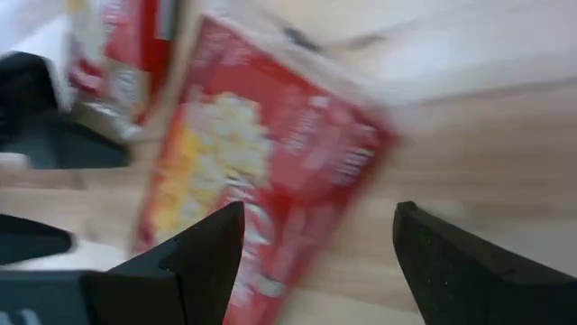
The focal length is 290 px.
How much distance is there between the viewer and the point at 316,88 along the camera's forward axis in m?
0.113

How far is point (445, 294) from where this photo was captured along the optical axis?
2.87 inches

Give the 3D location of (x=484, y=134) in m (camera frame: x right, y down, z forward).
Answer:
(0.059, -0.009, 0.089)

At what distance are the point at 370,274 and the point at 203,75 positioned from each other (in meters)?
0.112

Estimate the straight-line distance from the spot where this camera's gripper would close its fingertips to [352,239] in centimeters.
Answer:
1.9

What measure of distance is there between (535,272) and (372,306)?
0.227 feet

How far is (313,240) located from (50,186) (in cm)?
26.2

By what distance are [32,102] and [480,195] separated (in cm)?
25.5

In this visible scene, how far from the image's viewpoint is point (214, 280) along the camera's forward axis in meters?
0.075

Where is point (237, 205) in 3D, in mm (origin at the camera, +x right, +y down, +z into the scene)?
(-18, 14, 100)

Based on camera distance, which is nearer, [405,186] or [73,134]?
[405,186]

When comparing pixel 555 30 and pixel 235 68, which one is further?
pixel 235 68

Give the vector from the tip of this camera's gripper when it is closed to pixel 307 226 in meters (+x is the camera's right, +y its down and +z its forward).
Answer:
(-0.003, 0.008, 0.013)

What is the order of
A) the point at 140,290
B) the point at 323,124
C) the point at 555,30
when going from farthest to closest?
the point at 323,124
the point at 555,30
the point at 140,290

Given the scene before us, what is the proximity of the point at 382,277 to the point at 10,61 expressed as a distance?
255 mm

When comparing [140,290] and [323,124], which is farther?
[323,124]

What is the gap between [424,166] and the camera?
0.098 m

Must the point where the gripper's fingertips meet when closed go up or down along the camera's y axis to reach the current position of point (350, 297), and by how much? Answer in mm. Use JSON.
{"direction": "down", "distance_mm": 36}

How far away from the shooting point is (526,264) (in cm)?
6.1

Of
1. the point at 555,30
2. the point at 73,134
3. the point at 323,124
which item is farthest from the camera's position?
the point at 73,134

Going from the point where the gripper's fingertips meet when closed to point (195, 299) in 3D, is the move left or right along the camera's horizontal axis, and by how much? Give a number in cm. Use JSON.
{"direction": "left", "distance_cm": 3.2}

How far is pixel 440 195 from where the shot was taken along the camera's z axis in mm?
97

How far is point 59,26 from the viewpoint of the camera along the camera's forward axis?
8.23 inches

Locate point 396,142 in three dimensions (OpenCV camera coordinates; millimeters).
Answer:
(37, -8, 102)

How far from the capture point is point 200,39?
0.137 metres

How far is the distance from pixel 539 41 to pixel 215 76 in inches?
4.49

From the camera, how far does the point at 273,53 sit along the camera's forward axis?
121 millimetres
